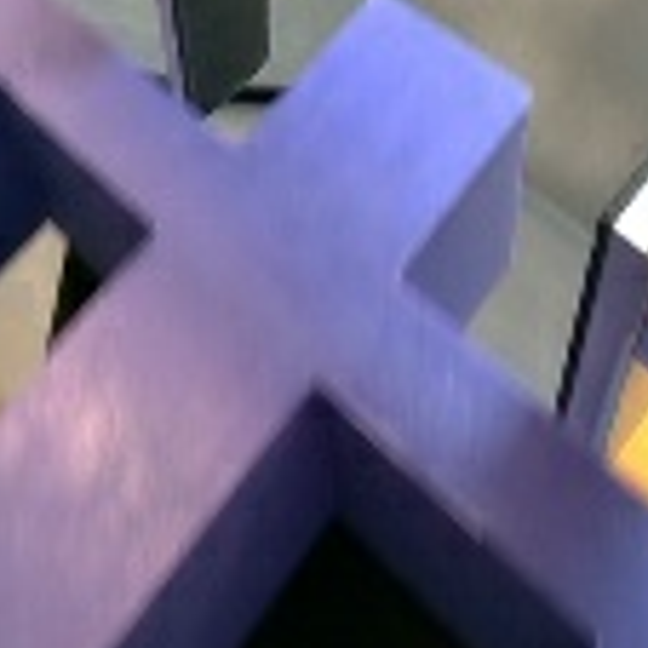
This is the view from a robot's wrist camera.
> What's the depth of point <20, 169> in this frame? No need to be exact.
6 in.
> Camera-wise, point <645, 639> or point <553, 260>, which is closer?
Point <645, 639>.
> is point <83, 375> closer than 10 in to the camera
Yes.
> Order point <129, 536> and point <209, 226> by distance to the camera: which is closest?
Point <129, 536>.
